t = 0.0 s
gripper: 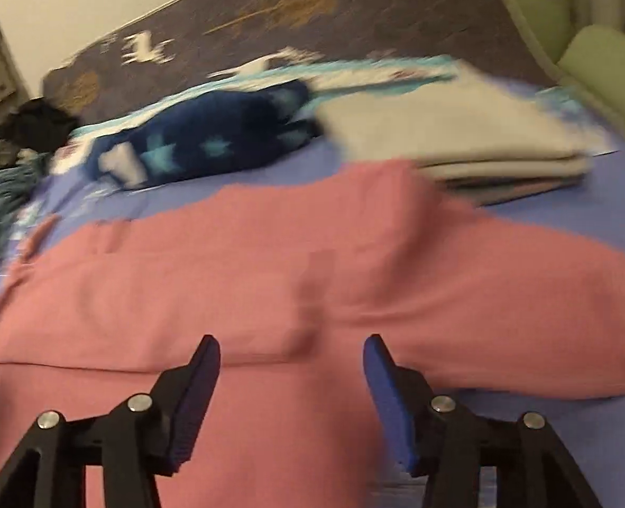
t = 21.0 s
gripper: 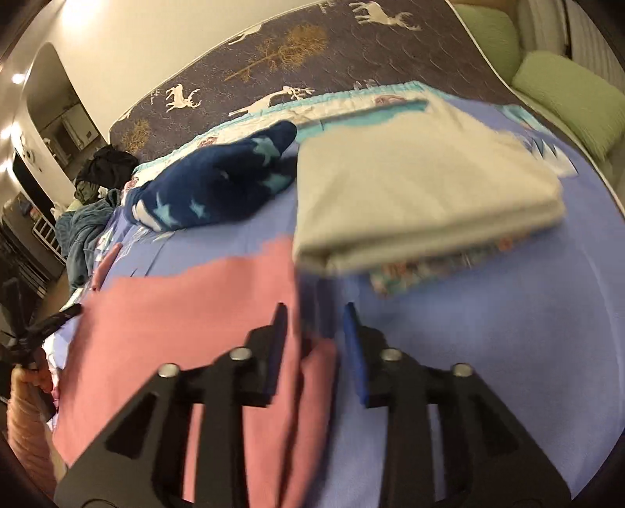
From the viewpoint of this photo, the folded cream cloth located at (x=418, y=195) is 13.7 centimetres away.
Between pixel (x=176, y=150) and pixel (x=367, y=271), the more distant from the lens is pixel (x=176, y=150).
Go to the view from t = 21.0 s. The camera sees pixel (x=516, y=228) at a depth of 12.3 centimetres.
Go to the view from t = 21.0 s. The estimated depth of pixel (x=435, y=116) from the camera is 22.4 centimetres.
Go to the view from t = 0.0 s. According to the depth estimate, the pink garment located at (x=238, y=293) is 20.7 centimetres from the camera.
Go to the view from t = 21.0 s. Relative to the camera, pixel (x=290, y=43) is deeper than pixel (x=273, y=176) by 39.4 centimetres.
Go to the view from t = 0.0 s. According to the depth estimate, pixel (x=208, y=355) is 10.4 centimetres from the camera.
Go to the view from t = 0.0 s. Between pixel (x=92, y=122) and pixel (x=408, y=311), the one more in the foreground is pixel (x=408, y=311).
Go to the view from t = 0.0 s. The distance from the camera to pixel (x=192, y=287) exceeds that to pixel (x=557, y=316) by 7.1 centimetres.
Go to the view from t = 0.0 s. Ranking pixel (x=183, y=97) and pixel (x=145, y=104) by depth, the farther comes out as pixel (x=145, y=104).
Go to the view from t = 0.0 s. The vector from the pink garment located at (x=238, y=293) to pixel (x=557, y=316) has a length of 20.1 centimetres.
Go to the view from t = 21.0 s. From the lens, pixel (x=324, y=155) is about 22.2 centimetres away.
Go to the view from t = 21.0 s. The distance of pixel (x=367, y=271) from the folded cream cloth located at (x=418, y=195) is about 6.2 centimetres.
